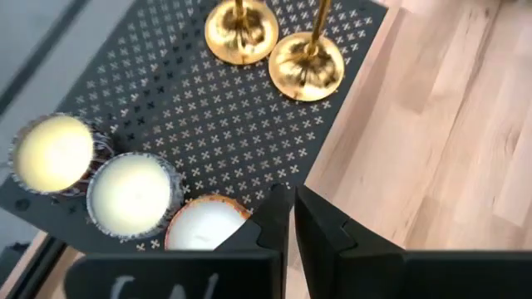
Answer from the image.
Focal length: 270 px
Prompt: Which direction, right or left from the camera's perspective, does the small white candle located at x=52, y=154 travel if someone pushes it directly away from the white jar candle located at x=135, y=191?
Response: left

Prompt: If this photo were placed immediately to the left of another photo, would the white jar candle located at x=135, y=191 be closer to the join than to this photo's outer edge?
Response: no

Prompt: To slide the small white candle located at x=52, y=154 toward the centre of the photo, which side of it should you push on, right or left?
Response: left

